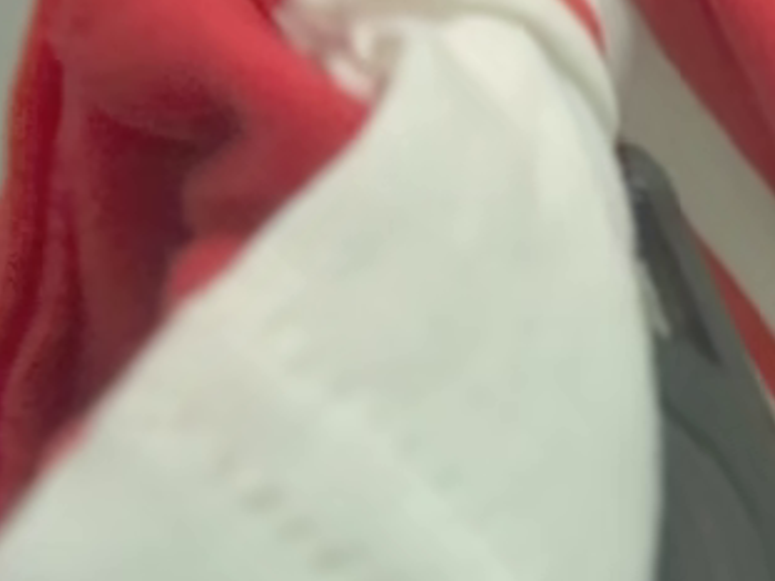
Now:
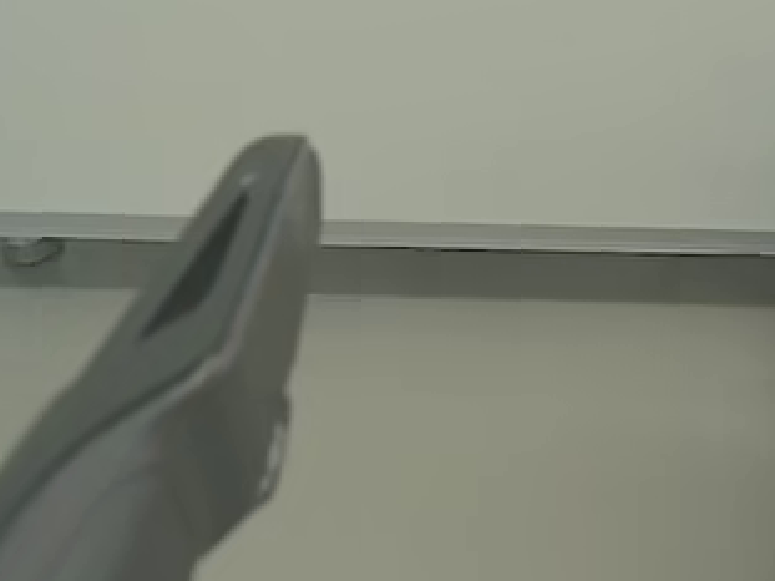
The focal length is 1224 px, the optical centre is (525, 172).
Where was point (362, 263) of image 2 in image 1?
out of view
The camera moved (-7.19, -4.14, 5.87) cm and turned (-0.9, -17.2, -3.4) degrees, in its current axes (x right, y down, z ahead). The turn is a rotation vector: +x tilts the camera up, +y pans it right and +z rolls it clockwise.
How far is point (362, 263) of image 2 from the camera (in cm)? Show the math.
In image 1: out of view, so can't triangulate
Depth by eye ~ 89.8 cm
